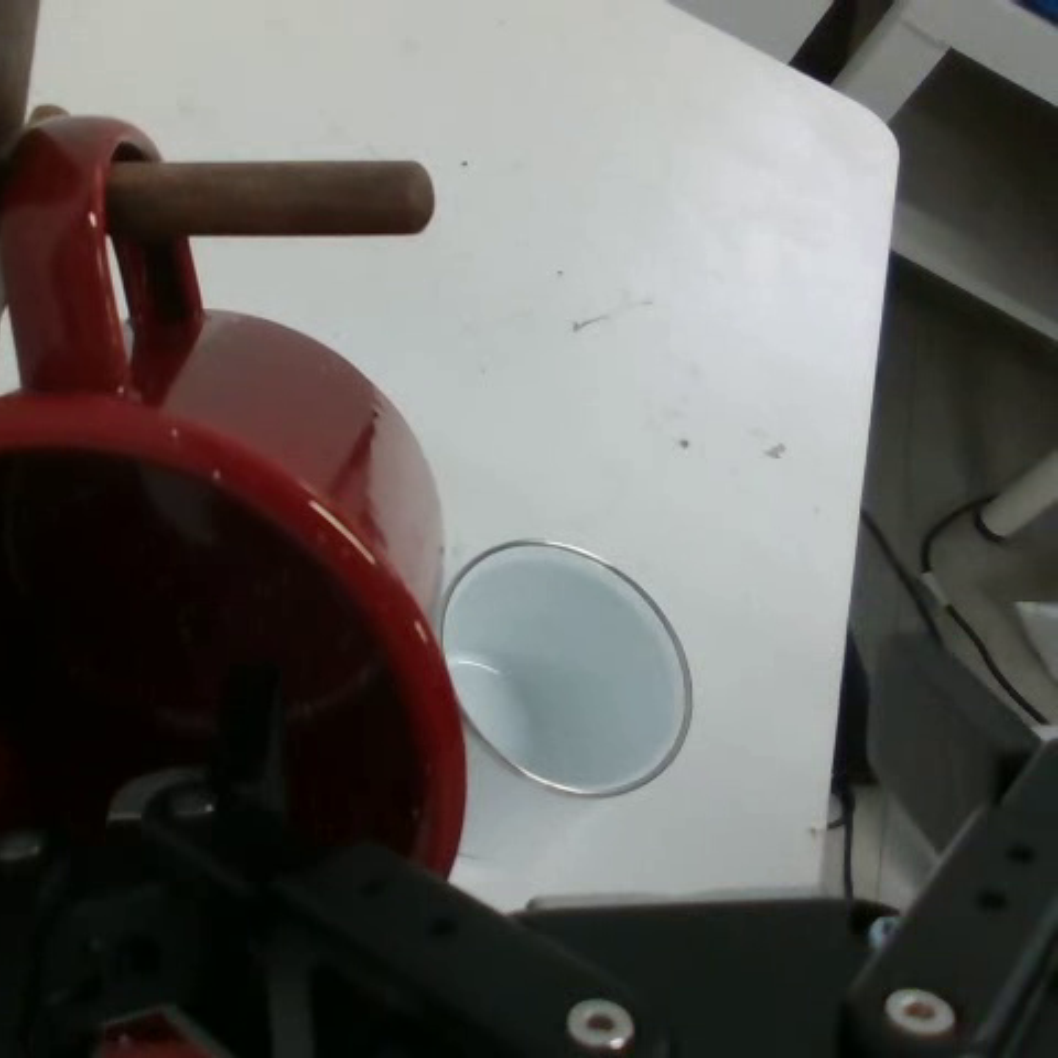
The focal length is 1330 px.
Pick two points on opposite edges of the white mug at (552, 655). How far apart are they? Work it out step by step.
Physical size ≈ 8.4 cm
Opposite edges: (465, 568), (664, 768)
Size in pixels = √((664 - 465)² + (768 - 568)²) = 282 px
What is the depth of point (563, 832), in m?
0.458
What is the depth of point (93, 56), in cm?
58.5
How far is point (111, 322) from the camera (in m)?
0.170
